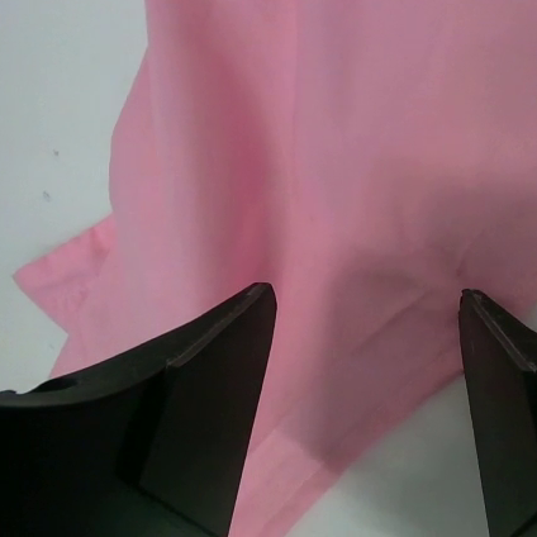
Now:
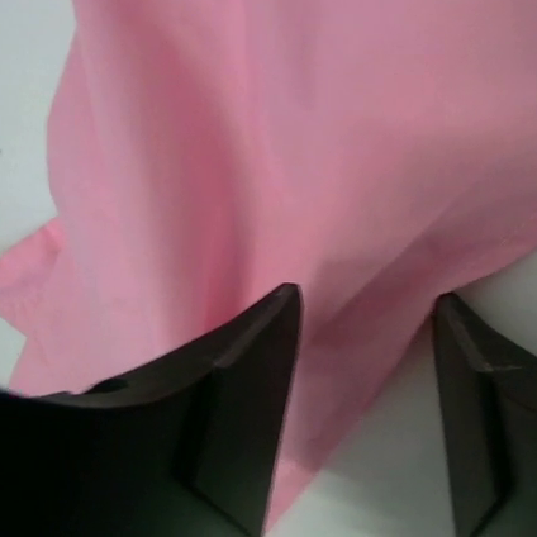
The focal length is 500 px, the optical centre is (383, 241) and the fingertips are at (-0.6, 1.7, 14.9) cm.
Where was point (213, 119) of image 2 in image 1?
[263, 135]
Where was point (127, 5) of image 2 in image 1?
[196, 32]
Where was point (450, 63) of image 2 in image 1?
[475, 97]
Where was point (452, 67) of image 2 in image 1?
[477, 101]
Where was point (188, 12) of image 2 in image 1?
[248, 41]
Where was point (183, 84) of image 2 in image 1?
[239, 102]
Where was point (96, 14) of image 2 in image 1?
[170, 38]
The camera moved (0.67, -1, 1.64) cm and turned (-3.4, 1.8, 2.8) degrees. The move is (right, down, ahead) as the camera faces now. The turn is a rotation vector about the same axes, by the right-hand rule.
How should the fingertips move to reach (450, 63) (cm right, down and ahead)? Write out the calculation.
Match in image 1: (475, 97)
Lens distortion: too large to triangulate
Depth ≈ 15.5 cm
Right of the camera = (x - centre x) · depth / focal length = (450 - 383) · 15.5 / 500 = 2.1 cm
Down from the camera = (y - centre y) · depth / focal length = (63 - 241) · 15.5 / 500 = -5.5 cm
From the fingertips = (right, down, depth) - fingertips = (2.1, -5.5, 15.5) - (-0.6, 1.7, 14.9) = (2.7, -7.2, 0.6) cm
Between the fingers? no
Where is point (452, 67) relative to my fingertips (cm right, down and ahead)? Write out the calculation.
Match in image 1: (477, 101)
Lens distortion: small
With the camera's turn undone = (477, 101) rotated by (3.4, -1.8, -2.8) degrees = (455, 65)
Shift in x = 455 - 452 = 3 px, too small to triangulate
Depth ≈ 15.4 cm
Right of the camera = (x - centre x) · depth / focal length = (452 - 383) · 15.4 / 500 = 2.1 cm
Down from the camera = (y - centre y) · depth / focal length = (67 - 241) · 15.4 / 500 = -5.4 cm
From the fingertips = (right, down, depth) - fingertips = (2.1, -5.4, 15.4) - (-0.6, 1.7, 14.9) = (2.7, -7.1, 0.5) cm
Between the fingers? no
